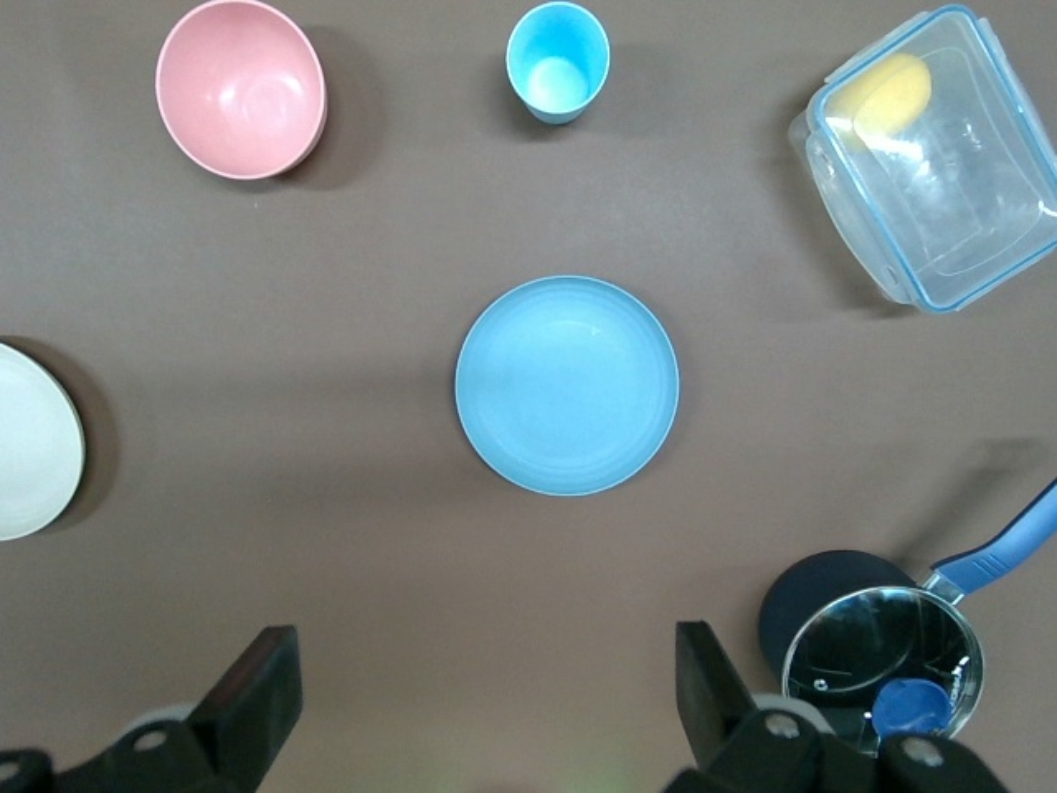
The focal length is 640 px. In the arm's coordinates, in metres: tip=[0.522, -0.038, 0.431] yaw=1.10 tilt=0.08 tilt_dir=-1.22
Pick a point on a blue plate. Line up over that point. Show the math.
Blue plate: pixel (567, 375)
Spot straight below the gripper: (541, 383)
Error right in the picture ≈ 0.024 m
Error up in the picture ≈ 0.008 m
Picture right, in the arm's axes = (cos(yaw), sin(yaw)) = (cos(1.10), sin(1.10)) = (0.454, 0.891)
Picture up, in the arm's axes = (-sin(yaw), cos(yaw)) = (-0.891, 0.454)
Move = error right × picture right + error up × picture up = 0.024 × (0.454, 0.891) + 0.008 × (-0.891, 0.454) = (0.004, 0.025) m
Goal = tip + move = (0.522, -0.038) + (0.004, 0.025) = (0.526, -0.013) m
Distance to move = √(0.004² + 0.025²) = 0.025 m
Lined up to begin with (within 0.02 m)? 0.025 ≥ 0.02, so no
